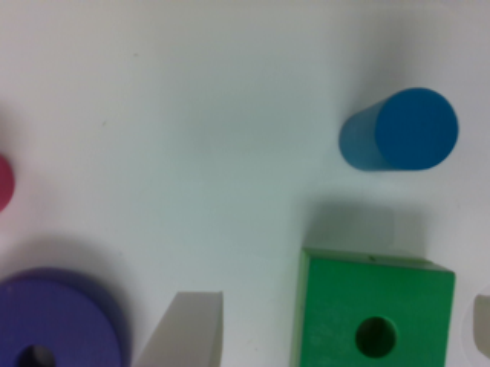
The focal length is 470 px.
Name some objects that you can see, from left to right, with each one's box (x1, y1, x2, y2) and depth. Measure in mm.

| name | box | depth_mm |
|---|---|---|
| green block with hole | [292, 251, 455, 367] | 193 |
| blue cylinder | [338, 89, 458, 171] | 161 |

